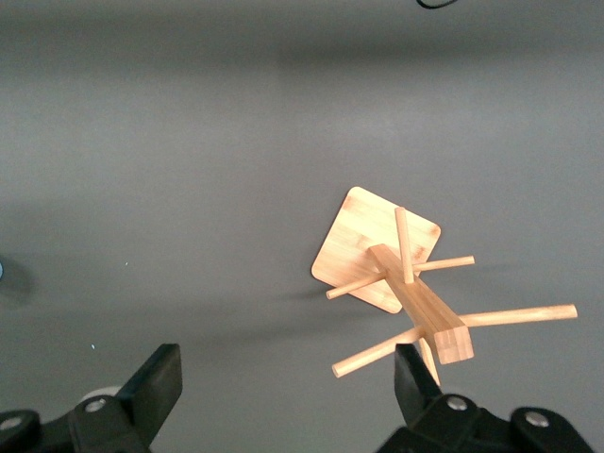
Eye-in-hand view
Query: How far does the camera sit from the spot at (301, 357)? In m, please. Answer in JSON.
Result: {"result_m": 0.618}
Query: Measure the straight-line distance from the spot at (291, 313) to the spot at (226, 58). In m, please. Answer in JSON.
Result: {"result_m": 0.421}
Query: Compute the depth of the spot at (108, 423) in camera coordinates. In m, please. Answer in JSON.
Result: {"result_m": 0.097}
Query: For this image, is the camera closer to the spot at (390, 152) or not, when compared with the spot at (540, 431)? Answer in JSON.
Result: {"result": false}
